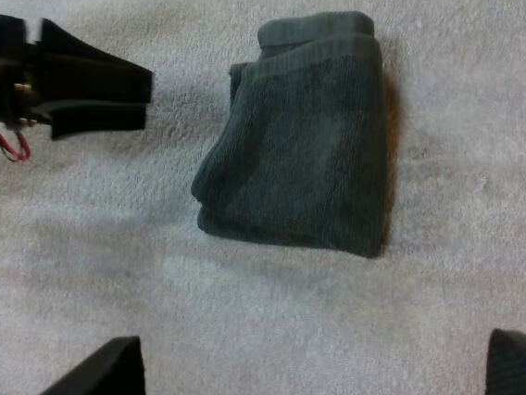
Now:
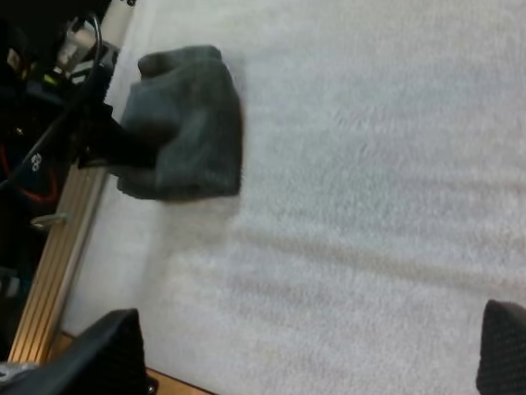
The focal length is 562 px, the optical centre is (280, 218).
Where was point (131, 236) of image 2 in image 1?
out of view
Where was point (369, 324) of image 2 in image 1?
[178, 311]
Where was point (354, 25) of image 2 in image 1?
[154, 2]
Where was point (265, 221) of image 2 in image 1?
[65, 210]
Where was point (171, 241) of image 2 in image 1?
out of view
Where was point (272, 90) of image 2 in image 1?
hidden
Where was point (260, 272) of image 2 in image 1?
[61, 265]
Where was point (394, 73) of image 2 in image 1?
[197, 54]
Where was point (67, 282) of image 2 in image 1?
out of view
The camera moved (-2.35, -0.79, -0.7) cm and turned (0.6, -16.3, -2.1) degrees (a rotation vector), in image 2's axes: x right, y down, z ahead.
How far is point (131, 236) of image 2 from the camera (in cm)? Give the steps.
Same point in image 1: out of view, so can't triangulate
Depth ≈ 59.5 cm
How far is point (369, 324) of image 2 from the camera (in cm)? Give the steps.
Same point in image 1: (178, 311)
Lens distortion: small
Without the rotation = (178, 311) rotated by (-0.6, 16.3, 2.1) degrees = (336, 315)
Disparity in x = 336 - 369 = -33 px
Pixels from centre = 336 - 280 = 56 px
Depth = (focal length × move right - pixels from centre × move ahead) / disparity = (562 × (-2.35) - 56 × (-0.7)) / (-33) = (-1320.7 - (-39.2)) / (-33) = -1281.5 / (-33) = 38.8 cm
